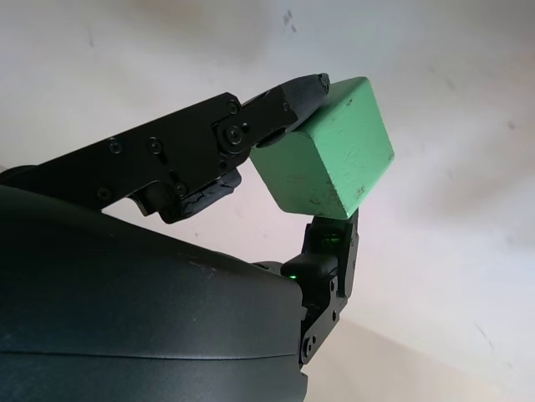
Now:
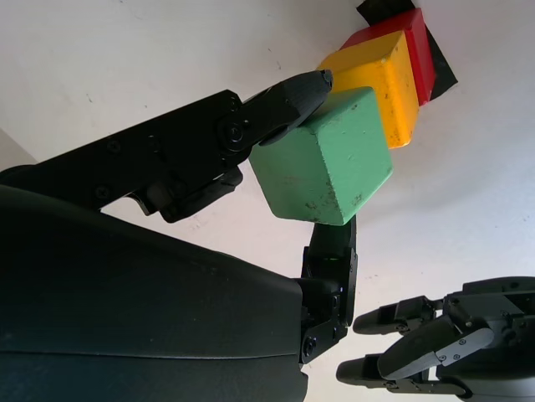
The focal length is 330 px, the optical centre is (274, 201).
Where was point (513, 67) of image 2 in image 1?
out of view
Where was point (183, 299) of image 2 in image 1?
on the gripper
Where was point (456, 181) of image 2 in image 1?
out of view
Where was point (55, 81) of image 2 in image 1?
hidden
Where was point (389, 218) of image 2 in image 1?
out of view
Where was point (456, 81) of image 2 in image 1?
out of view
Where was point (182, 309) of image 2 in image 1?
on the gripper
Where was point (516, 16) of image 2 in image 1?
out of view
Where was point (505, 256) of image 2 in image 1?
out of view
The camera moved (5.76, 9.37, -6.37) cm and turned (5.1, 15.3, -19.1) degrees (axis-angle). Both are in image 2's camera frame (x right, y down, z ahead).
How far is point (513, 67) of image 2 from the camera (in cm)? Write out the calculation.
Same point in image 1: out of view, so can't triangulate
Estimated depth ≈ 21.8 cm
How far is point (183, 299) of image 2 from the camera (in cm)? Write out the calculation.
Same point in image 1: it moves with the camera, so can't triangulate
Estimated depth ≈ 6.3 cm
